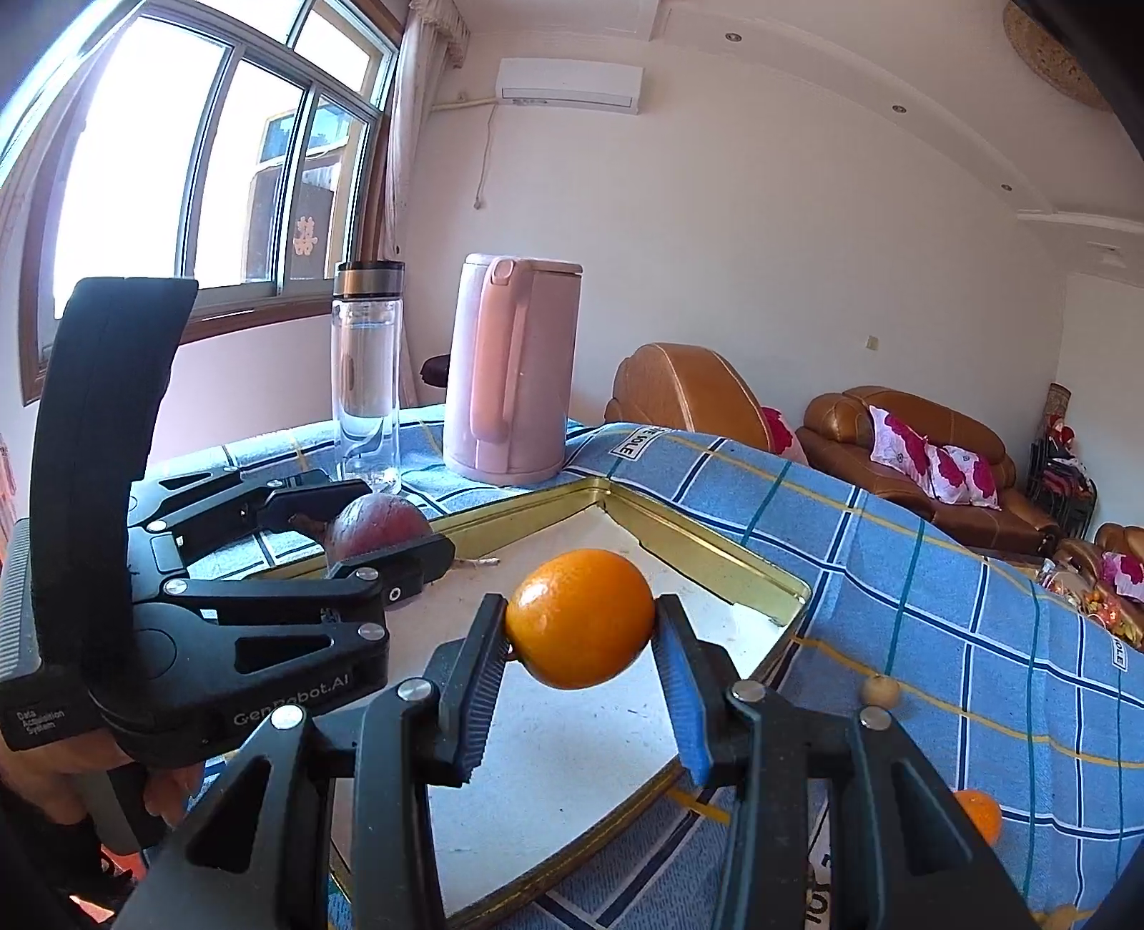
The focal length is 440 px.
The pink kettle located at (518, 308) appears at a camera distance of 33.6 centimeters.
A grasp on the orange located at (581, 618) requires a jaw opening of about 3.8 centimeters.
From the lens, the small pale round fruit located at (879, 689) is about 20.5 centimeters away.
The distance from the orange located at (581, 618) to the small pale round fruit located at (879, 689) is 23.4 centimeters.
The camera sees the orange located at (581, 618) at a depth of 10.0 centimeters.
